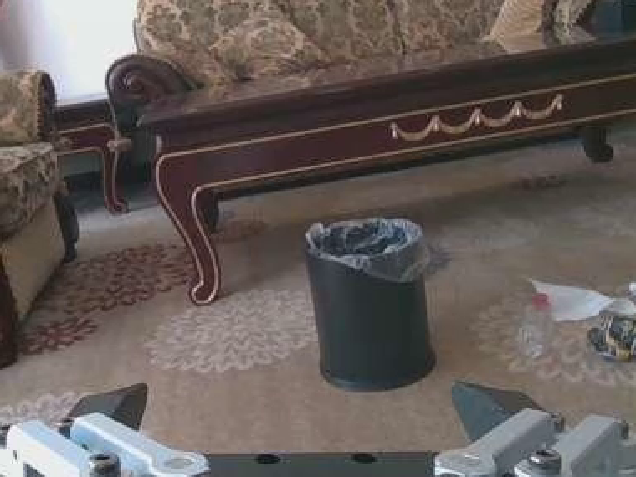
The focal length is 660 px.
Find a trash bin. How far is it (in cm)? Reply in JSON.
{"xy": [370, 261], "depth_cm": 114.3}
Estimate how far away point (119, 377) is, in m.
1.433
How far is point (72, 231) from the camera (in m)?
2.357
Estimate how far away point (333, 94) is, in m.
1.607
